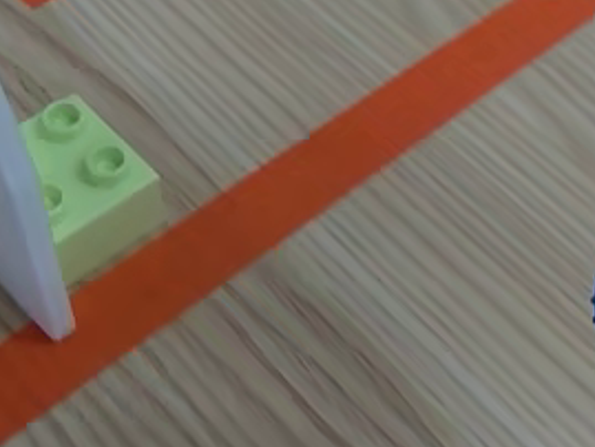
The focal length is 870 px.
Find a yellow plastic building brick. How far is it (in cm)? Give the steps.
Pixel: (100, 189)
Edge pixels: (72, 95), (119, 255)
Size in the image = √((119 - 72)² + (255 - 95)²) = 167 px
Actual size ≈ 3.8 cm
Distance from the camera = focal length × actual size / size in the image = 870 × 3.8 / 167 = 19.8 cm
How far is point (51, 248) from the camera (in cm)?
16.0
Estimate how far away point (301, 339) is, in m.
0.192
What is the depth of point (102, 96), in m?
0.223
